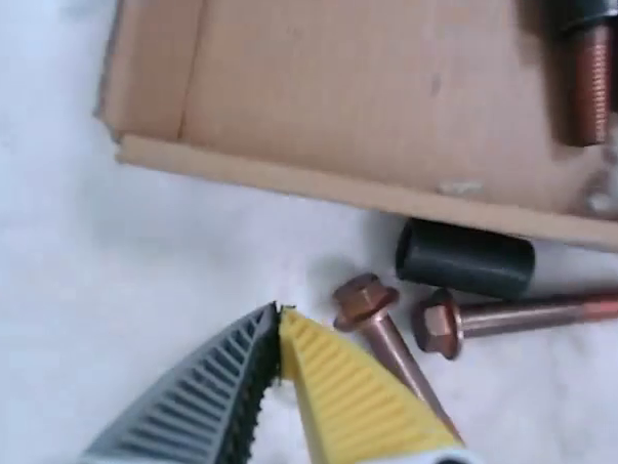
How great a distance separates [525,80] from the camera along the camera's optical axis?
0.220 m

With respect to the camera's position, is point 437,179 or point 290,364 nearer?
point 290,364

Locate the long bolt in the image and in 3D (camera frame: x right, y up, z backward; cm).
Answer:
(531,311), at (10.0, -3.6, -21.1)

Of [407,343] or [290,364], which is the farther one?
[407,343]

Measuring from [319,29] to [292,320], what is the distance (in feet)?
0.432

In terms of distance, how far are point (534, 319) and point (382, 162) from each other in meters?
0.099

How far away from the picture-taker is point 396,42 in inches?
8.11

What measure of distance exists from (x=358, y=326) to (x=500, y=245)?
69mm

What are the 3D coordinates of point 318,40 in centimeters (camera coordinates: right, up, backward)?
(0.4, 8.2, -19.9)

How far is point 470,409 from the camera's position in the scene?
0.203 meters

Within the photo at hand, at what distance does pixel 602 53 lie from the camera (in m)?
0.207

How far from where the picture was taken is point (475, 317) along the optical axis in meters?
0.202

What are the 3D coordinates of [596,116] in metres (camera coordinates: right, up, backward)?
(0.132, 0.053, -0.214)

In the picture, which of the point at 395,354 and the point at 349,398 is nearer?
the point at 349,398

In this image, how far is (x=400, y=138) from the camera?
20.8cm

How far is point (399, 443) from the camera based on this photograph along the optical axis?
0.281 ft

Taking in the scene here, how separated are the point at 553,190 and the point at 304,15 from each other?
143mm

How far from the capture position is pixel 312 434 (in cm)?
9.7
